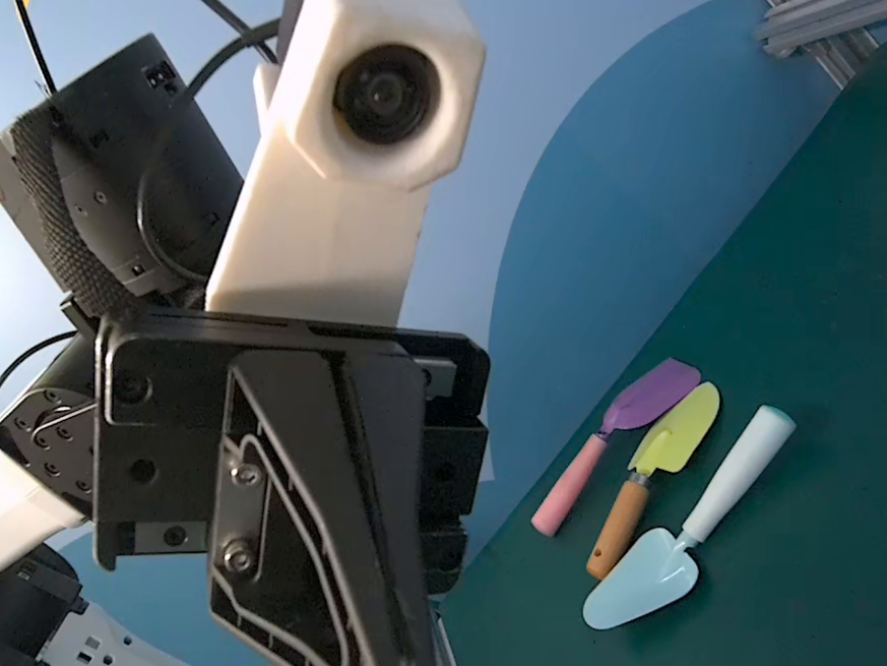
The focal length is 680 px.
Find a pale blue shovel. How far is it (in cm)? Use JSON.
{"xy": [657, 572], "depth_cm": 51.0}
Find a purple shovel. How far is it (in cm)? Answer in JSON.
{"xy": [671, 381], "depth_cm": 64.2}
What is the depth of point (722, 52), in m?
0.710
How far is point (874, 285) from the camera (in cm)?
51.2
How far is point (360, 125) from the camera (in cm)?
13.1
